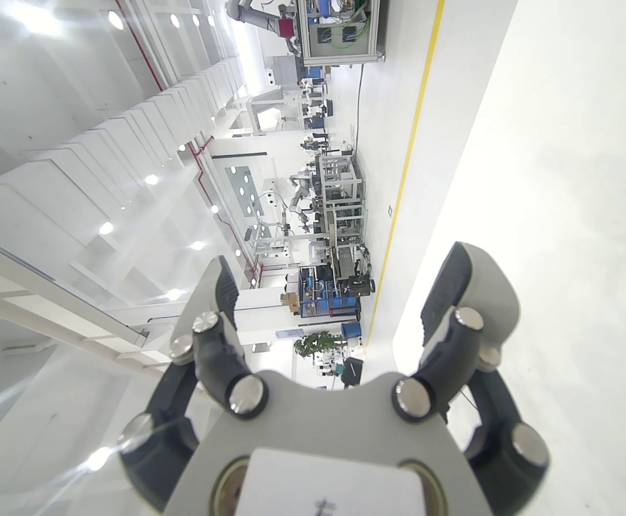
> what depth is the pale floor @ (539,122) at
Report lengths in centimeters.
22.5cm
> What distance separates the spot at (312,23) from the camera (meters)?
2.343m
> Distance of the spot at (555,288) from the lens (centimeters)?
22.0cm
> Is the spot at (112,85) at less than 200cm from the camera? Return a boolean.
False
